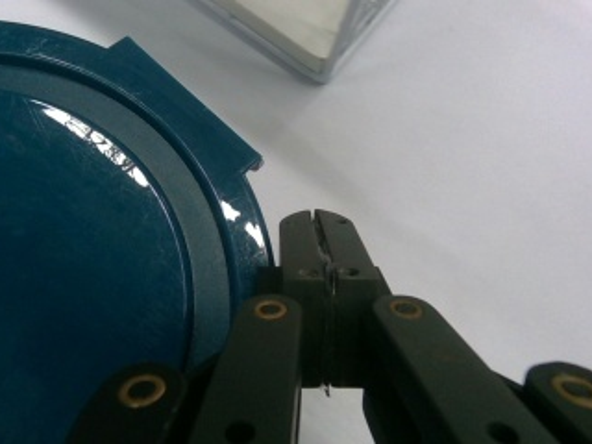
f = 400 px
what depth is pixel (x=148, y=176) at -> 9.2 centimeters
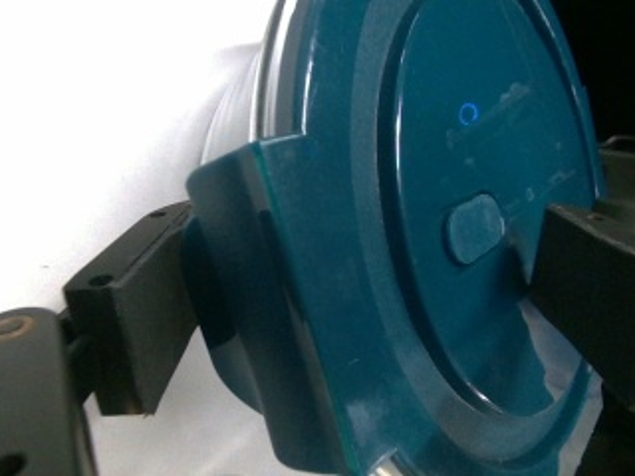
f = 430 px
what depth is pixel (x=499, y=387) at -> 8.7 centimeters
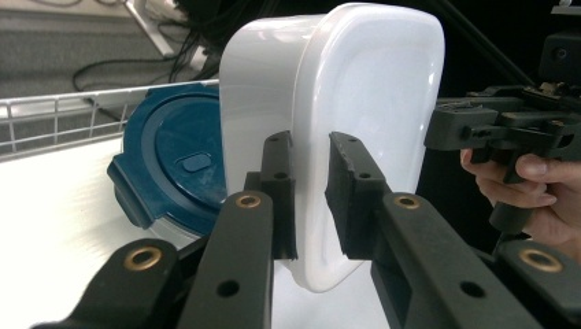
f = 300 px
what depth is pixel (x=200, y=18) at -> 164.3 centimeters
